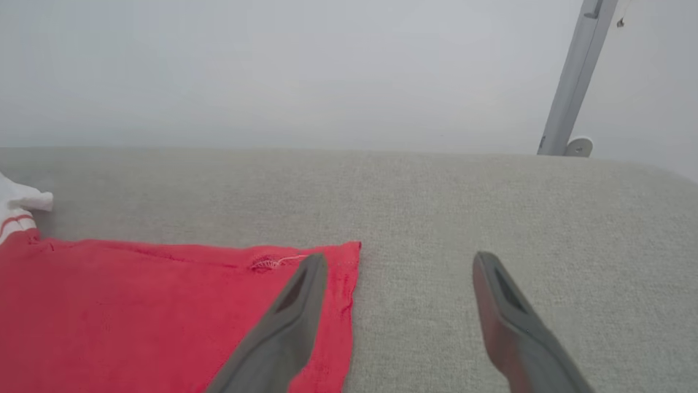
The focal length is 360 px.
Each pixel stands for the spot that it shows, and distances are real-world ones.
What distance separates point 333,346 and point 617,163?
0.366 m

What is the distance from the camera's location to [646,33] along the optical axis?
489mm

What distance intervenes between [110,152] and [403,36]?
39.9cm

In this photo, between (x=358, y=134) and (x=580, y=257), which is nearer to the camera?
(x=580, y=257)

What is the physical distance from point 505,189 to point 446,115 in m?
0.250

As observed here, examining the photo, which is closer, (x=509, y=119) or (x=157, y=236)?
(x=157, y=236)

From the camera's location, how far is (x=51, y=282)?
0.290 metres

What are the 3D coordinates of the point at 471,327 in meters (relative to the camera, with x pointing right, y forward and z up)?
(0.082, 0.231, -0.088)

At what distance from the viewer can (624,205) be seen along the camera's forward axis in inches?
12.25

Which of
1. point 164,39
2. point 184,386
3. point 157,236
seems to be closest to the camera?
point 184,386

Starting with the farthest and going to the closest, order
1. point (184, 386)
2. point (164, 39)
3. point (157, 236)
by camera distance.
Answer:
point (164, 39) > point (157, 236) > point (184, 386)

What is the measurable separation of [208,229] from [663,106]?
28.58 inches

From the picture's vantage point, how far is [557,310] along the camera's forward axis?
0.761ft

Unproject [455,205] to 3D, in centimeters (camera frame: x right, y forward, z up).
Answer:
(9.8, 32.1, -0.9)

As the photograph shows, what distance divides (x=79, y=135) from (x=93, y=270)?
466 millimetres

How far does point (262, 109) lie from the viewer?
0.585m

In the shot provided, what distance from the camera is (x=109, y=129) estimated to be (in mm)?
636

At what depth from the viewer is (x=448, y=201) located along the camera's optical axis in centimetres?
32.7

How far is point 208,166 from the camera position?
410 mm

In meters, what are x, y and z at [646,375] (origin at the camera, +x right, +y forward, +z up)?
(0.183, 0.195, -0.111)

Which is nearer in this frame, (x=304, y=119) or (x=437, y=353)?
(x=437, y=353)

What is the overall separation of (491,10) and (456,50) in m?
0.066

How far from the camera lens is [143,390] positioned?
8.70 inches
